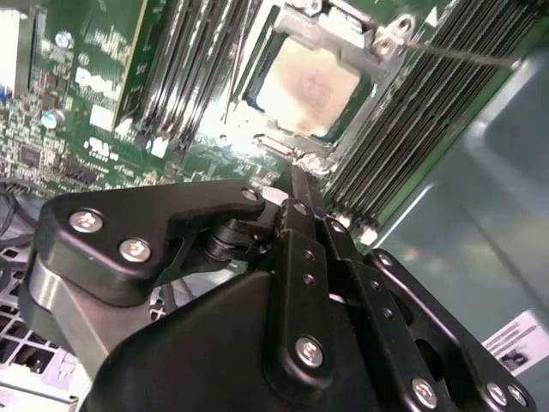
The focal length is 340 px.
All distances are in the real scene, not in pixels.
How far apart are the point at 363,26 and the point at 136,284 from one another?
0.16 metres

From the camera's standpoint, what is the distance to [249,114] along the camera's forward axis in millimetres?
185

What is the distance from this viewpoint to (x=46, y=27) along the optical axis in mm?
169

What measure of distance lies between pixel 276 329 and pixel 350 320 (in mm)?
29

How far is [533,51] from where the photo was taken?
0.554 feet

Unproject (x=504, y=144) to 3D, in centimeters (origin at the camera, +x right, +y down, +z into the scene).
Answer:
(11.5, -3.0, 16.6)

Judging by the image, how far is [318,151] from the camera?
0.20m

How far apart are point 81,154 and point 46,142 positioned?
0.066 feet

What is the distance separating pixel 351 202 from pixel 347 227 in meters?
0.02

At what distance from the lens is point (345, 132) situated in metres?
0.19

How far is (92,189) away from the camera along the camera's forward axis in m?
0.22

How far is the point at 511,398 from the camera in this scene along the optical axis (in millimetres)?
81

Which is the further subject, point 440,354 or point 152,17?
point 152,17

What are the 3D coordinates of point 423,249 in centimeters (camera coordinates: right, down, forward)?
(8.3, 2.5, 18.8)

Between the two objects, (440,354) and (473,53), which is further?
(473,53)

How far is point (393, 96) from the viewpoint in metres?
0.18

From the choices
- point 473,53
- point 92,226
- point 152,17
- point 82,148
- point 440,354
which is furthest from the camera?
point 82,148

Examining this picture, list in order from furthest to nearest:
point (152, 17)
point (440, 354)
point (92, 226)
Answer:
point (152, 17), point (440, 354), point (92, 226)

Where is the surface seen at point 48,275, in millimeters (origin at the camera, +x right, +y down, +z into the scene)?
(-45, 14, 68)

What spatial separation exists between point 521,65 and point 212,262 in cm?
18.4

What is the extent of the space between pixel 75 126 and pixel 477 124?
23.0cm

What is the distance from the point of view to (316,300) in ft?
0.25
